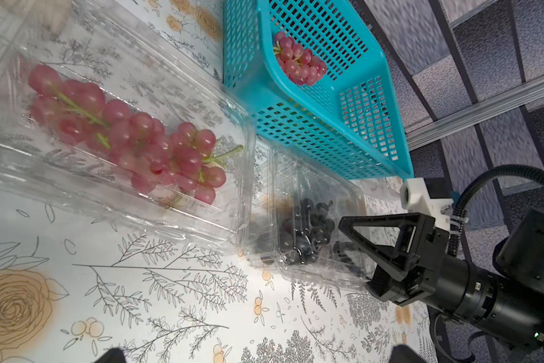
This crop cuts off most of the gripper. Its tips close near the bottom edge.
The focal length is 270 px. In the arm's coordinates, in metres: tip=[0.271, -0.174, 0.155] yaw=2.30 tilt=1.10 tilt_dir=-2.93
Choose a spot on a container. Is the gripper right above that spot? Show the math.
Container: at (104, 49)
Where the gripper would land: (113, 346)
Gap right in the image ≈ -0.053 m
Gap up in the image ≈ 0.221 m
Image right, in the arm's axes = (cos(yaw), sin(yaw)) = (cos(2.30), sin(2.30)) = (-0.666, 0.746)
Image up, in the arm's axes = (-sin(yaw), cos(yaw)) = (-0.746, -0.666)
Move = gap right · image right + gap up · image up = -0.053 · (-0.666, 0.746) + 0.221 · (-0.746, -0.666) = (-0.130, -0.187) m
New position = tip + move = (0.271, -0.174) + (-0.130, -0.187) = (0.141, -0.361) m
Length of the move = √((-0.130)² + (-0.187)²) = 0.228 m
Lined up (within 0.02 m)? 0.228 ≥ 0.02, so no
